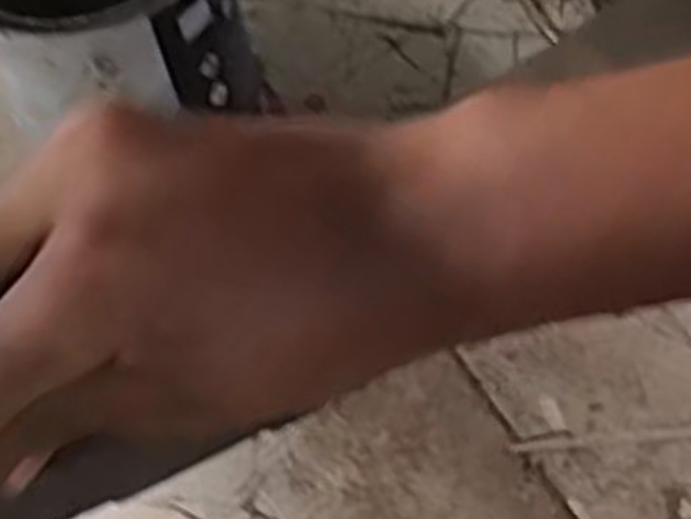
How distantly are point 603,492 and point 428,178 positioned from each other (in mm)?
362

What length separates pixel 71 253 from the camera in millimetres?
238

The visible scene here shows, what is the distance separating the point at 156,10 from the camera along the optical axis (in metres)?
0.602

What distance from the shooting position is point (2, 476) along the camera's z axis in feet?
0.942

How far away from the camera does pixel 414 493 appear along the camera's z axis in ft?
1.938

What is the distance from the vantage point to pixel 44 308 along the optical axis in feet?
0.790

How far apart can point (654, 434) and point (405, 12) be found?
34.9 centimetres

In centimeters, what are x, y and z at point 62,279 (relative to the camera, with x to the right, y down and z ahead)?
(-5.8, 0.5, 23.9)

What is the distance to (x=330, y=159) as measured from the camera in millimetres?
269

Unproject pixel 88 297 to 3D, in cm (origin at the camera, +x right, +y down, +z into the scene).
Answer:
(-5.3, 0.8, 23.9)

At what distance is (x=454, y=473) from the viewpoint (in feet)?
1.948

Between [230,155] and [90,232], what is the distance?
40mm

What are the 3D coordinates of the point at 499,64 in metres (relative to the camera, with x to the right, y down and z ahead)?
(0.104, -0.130, 0.750)

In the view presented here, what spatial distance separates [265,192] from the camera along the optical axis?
0.255m

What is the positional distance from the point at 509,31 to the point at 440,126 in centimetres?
50.9

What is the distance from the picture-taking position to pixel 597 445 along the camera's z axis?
0.590 meters
